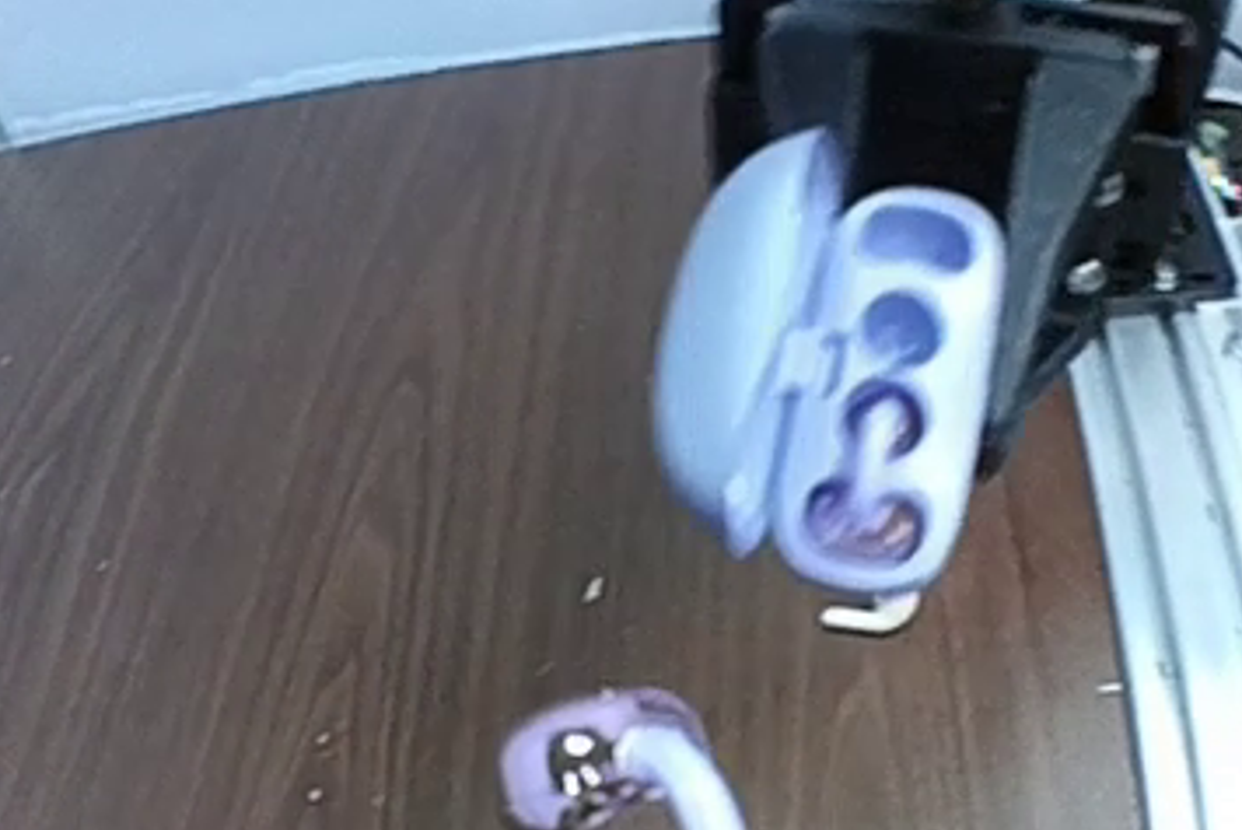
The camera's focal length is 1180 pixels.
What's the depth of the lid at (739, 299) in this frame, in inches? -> It's 6.3 inches away.
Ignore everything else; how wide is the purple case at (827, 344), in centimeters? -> The purple case at (827, 344): about 4.9 centimeters.
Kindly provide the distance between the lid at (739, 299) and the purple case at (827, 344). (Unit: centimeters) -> 2.0 centimeters
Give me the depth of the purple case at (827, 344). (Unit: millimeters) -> Roughly 173 millimeters.
